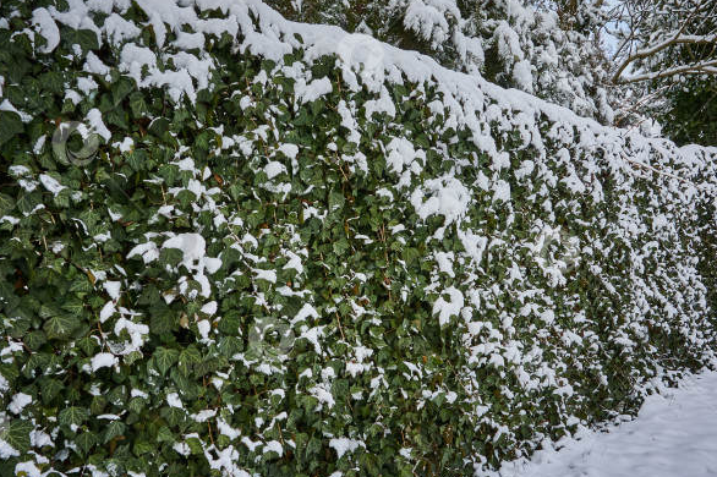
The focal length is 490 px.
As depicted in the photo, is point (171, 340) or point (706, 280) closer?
point (171, 340)

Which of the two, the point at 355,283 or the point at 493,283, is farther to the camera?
the point at 493,283

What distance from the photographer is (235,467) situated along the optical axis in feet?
6.67

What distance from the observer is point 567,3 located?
9.24m

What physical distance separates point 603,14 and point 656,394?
287 inches

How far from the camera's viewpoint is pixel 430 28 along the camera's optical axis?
5.69 m

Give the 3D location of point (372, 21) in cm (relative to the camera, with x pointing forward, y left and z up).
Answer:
(622, -16, 266)

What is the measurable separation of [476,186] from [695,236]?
14.2ft

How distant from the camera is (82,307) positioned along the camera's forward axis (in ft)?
5.69

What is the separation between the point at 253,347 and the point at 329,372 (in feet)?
1.44

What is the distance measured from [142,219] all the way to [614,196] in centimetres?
424

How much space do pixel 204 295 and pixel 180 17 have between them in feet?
3.75

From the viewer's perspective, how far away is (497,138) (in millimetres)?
3455

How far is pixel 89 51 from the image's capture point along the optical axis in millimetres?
1801

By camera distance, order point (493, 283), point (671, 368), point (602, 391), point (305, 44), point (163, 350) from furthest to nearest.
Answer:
point (671, 368), point (602, 391), point (493, 283), point (305, 44), point (163, 350)

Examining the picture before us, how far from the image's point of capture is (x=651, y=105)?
12.5 meters

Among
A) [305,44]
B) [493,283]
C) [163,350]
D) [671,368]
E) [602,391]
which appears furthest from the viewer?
[671,368]

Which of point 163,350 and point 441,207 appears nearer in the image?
point 163,350

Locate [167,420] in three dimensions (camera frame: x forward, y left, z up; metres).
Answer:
(1.88, 0.76, -0.72)

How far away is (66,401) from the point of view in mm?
1696

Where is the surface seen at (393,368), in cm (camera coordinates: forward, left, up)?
(267, -19, -72)

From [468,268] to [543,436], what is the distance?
1632 mm

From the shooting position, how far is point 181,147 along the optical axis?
2.00 metres
